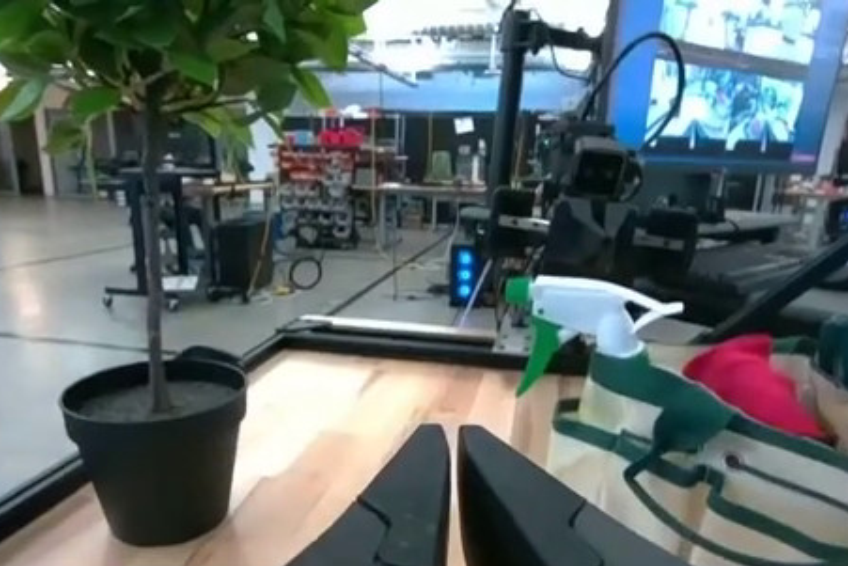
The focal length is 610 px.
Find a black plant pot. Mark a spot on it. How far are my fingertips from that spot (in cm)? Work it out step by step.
Where the fingertips would meet: pixel (454, 450), depth: about 11.0 cm
Black plant pot: pixel (157, 461), depth: about 38.0 cm
Forward = object depth - fingertip depth = 38.0 - 11.0 = 27.0 cm
Right of the fingertips: about -16.1 cm
Down from the fingertips: about 5.5 cm
Total distance = sqrt(forward^2 + right^2 + down^2) = sqrt(27.0^2 + (-16.1)^2 + 5.5^2) = 31.9 cm
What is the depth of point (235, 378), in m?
0.428
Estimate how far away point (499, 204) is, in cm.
59.6
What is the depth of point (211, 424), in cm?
39.7
